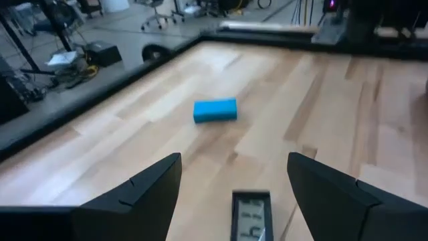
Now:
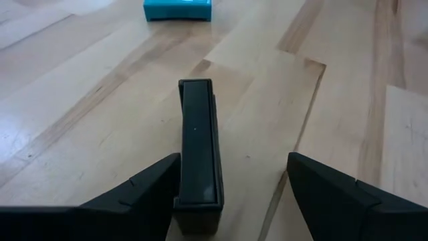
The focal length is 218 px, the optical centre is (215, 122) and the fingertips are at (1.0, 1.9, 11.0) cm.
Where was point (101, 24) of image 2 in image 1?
[168, 128]
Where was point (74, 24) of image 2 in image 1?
[152, 129]
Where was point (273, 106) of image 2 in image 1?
[279, 184]
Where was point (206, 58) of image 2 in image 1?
[235, 150]
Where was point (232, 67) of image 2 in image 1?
[252, 156]
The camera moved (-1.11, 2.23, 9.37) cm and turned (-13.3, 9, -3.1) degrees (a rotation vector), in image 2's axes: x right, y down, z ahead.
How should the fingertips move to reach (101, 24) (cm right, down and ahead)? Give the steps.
In image 1: (168, 128)
Lens distortion: small
Corrected for the turn = (168, 128) rotated by (13.3, -9, 3.1) degrees = (130, 72)
Disparity in y = 72 - 24 = 48 px
Pixels from centre = 72 - 122 = -50 px
Depth = (focal length * move down - pixels from centre * move ahead) / disparity = (218 * 2.23 - (-50) * 9.37) / 48 = (486.14 - (-468.5)) / 48 = 954.64 / 48 = 19.9 cm
Right of the camera ≈ -10.5 cm
Down from the camera ≈ -9.1 cm
Offset = (right, down, depth) - fingertips = (-10.5, -9.1, 19.9) - (1.0, 1.9, 11.0) = (-11.5, -11.0, 8.9) cm
Is that point where the fingertips would close? no
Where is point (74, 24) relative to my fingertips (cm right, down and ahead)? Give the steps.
In image 1: (152, 129)
Lens distortion: small
Corrected for the turn = (152, 129) rotated by (13.3, -9, 3.1) degrees = (112, 72)
Disparity in y = 72 - 24 = 48 px
Pixels from centre = 72 - 122 = -50 px
Depth = (focal length * move down - pixels from centre * move ahead) / disparity = (218 * 2.23 - (-50) * 9.37) / 48 = (486.14 - (-468.5)) / 48 = 954.64 / 48 = 19.9 cm
Right of the camera ≈ -13.1 cm
Down from the camera ≈ -9.1 cm
Offset = (right, down, depth) - fingertips = (-13.1, -9.1, 19.9) - (1.0, 1.9, 11.0) = (-14.1, -11.0, 8.9) cm
Is that point where the fingertips would close? no
